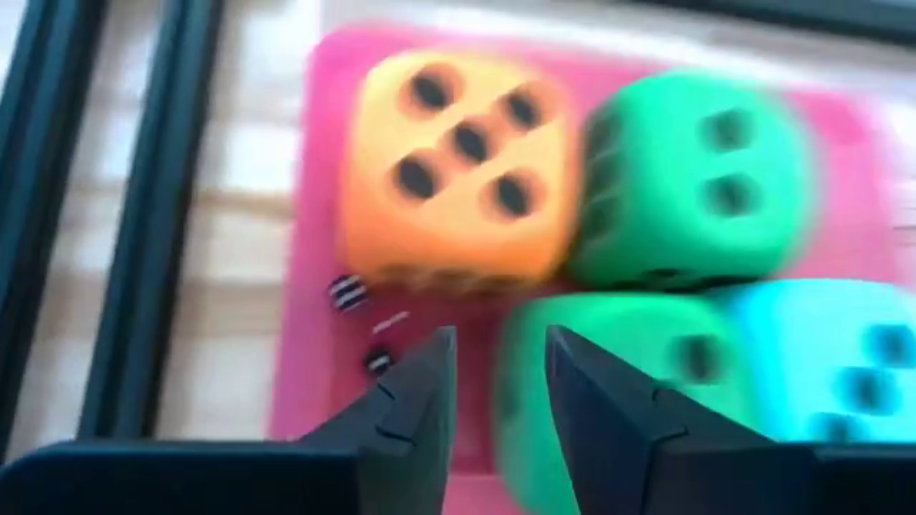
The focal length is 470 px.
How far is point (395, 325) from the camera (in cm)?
22.2
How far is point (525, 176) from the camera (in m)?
0.16
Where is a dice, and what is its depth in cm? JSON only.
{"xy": [697, 206], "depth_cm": 16.8}
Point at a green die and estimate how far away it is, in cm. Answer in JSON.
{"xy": [666, 331], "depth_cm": 15.6}
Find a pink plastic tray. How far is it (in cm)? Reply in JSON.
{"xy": [322, 381], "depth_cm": 21.2}
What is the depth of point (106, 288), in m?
0.19
